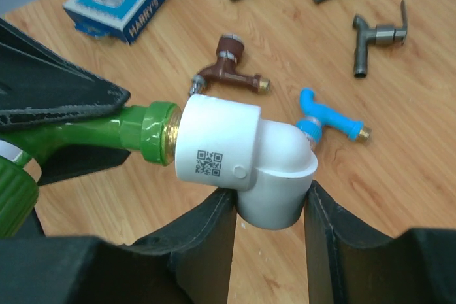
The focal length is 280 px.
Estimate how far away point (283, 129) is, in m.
0.121
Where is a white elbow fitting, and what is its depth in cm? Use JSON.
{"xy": [245, 153], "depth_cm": 11.0}
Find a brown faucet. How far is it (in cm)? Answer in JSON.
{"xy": [219, 72], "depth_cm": 39.3}
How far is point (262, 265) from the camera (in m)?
0.329
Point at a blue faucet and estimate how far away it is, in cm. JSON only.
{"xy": [322, 117], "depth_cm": 36.7}
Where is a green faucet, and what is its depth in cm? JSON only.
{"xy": [141, 130], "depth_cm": 10.8}
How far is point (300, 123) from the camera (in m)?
0.351
